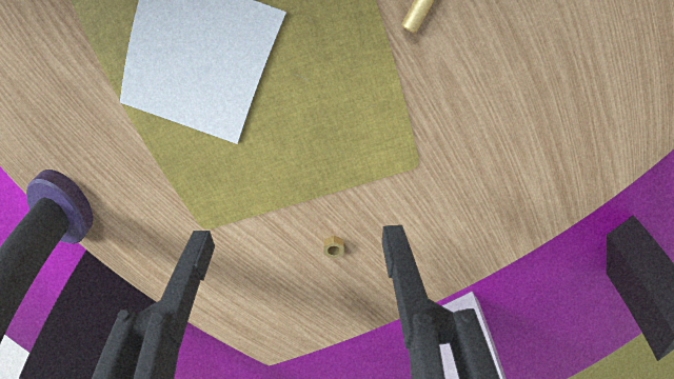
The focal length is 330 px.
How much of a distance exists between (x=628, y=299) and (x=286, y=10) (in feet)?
6.896

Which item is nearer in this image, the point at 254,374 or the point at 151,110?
the point at 151,110

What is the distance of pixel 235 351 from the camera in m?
1.729

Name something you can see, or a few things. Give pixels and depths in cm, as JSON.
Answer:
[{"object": "tile", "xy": [199, 61], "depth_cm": 20.7}, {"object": "nut", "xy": [333, 251], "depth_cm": 31.7}]

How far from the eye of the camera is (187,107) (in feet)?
0.743

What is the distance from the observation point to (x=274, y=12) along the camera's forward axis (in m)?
0.191

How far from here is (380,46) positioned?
0.692 feet

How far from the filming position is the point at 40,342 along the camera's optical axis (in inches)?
28.68

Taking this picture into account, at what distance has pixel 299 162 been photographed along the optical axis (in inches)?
10.33

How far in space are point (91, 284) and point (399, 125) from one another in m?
1.408

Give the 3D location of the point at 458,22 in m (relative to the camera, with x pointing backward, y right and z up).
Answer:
(-0.201, 0.087, 0.119)

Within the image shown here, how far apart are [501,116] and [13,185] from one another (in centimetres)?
182.8

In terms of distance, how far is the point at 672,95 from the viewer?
0.726 feet

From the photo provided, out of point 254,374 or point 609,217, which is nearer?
point 609,217

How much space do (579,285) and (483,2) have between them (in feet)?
6.770

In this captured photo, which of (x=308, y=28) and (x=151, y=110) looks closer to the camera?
(x=308, y=28)

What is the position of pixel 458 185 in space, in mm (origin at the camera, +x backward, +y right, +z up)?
(-283, 110, 3)

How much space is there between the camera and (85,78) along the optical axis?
207 mm
